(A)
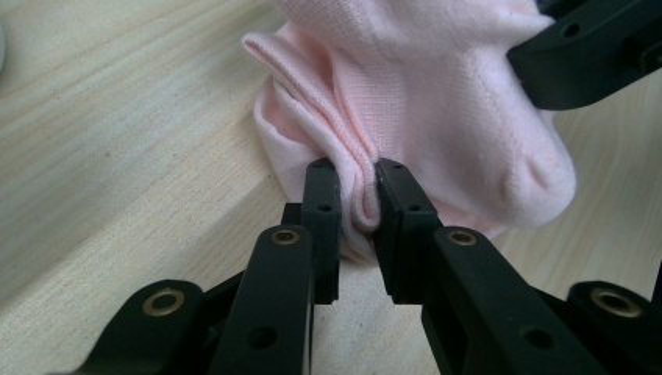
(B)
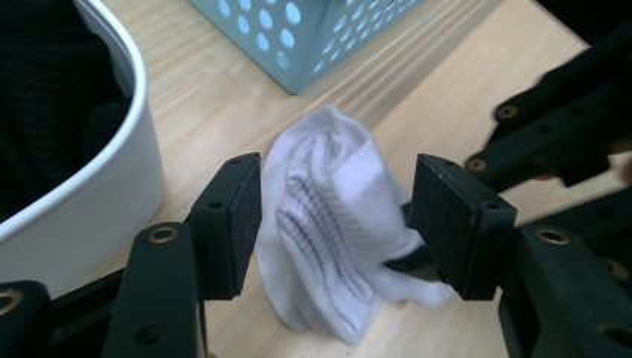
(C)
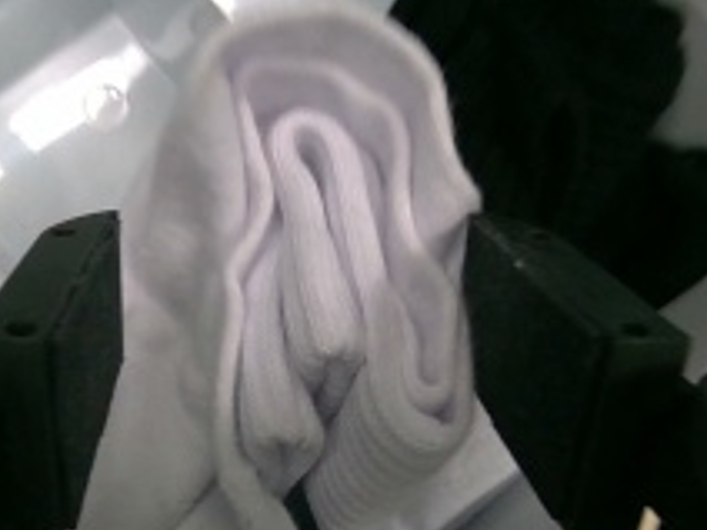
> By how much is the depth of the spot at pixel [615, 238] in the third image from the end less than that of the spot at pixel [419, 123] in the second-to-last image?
0.053 m.
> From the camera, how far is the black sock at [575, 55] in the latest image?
About 0.127 m.
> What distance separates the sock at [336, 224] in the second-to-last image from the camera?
About 0.127 m.
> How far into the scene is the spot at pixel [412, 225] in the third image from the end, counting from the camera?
About 0.065 m.
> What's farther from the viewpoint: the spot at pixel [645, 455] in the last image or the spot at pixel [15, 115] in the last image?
The spot at pixel [15, 115] in the last image.
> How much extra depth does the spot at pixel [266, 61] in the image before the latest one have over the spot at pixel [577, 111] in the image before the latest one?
About 0.081 m.
